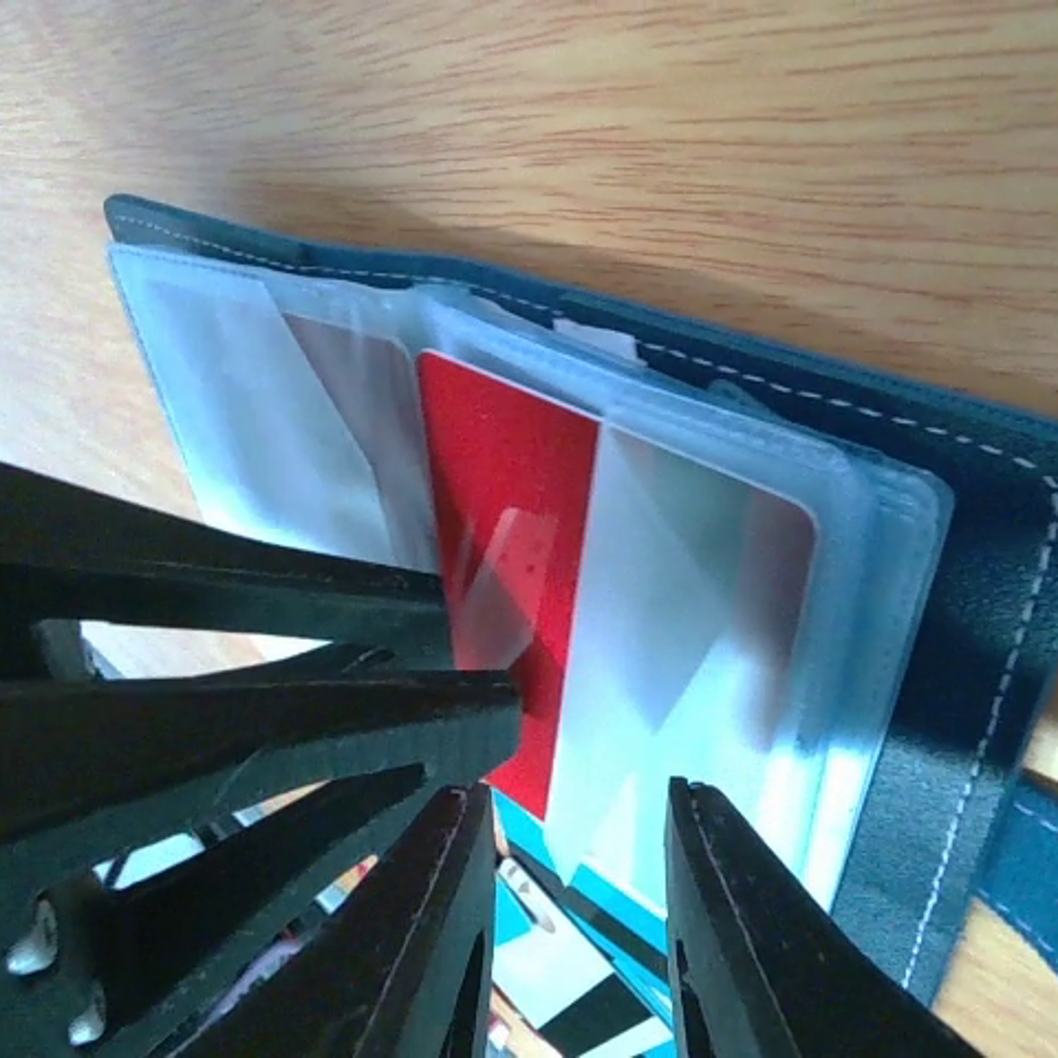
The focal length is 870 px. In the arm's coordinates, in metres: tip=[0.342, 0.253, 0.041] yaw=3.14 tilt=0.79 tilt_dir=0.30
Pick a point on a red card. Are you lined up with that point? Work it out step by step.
Red card: at (508, 452)
Where the gripper would land if it went straight down: (686, 731)
Error right in the image: about -0.030 m
Error up in the image: about 0.026 m
Image right, in the arm's axes = (cos(yaw), sin(yaw)) = (cos(3.14), sin(3.14)) = (-1.000, 0.002)
Image up, in the arm's axes = (-sin(yaw), cos(yaw)) = (-0.002, -1.000)
Move = error right * image right + error up * image up = -0.030 * (-1.000, 0.002) + 0.026 * (-0.002, -1.000) = (0.030, -0.026) m
Target = tip + move = (0.342, 0.253) + (0.030, -0.026) = (0.372, 0.227) m
Distance to move = sqrt(0.030^2 + (-0.026)^2) = 0.040 m
Lined up (within 0.02 m)? 0.040 >= 0.02, so no
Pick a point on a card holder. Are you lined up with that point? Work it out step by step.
Card holder: at (1032, 483)
Where the gripper would land if it went straight down: (686, 731)
Error right in the image: about 0.025 m
Error up in the image: about 0.043 m
Image right, in the arm's axes = (cos(yaw), sin(yaw)) = (cos(3.14), sin(3.14)) = (-1.000, 0.002)
Image up, in the arm's axes = (-sin(yaw), cos(yaw)) = (-0.002, -1.000)
Move = error right * image right + error up * image up = 0.025 * (-1.000, 0.002) + 0.043 * (-0.002, -1.000) = (-0.025, -0.043) m
Target = tip + move = (0.342, 0.253) + (-0.025, -0.043) = (0.317, 0.210) m
Distance to move = sqrt((-0.025)^2 + (-0.043)^2) = 0.050 m
Lined up (within 0.02 m)? 0.050 >= 0.02, so no
